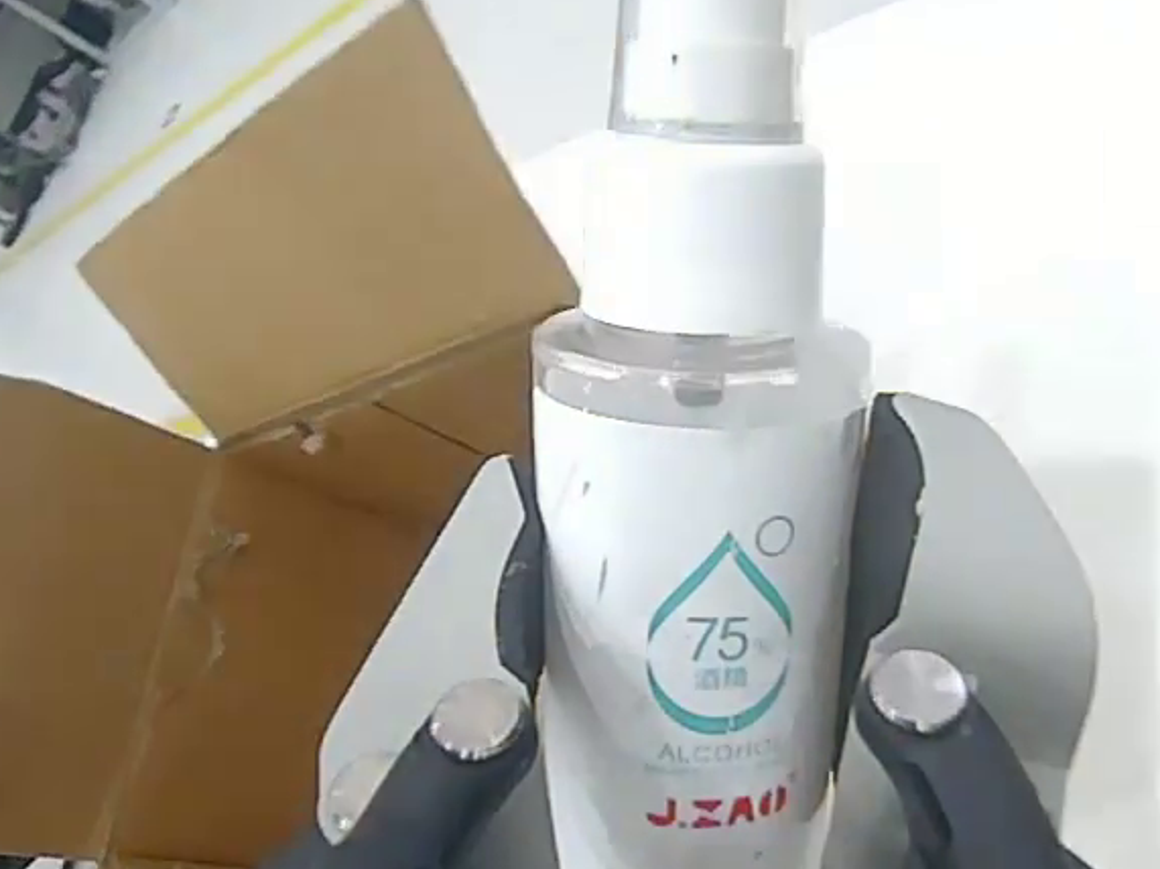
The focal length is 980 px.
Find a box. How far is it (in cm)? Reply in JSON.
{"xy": [145, 620], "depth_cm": 49.9}
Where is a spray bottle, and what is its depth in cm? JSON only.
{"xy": [695, 405], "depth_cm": 10.2}
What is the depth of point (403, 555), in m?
0.616
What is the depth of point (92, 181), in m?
4.049
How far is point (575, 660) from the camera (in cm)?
11.4
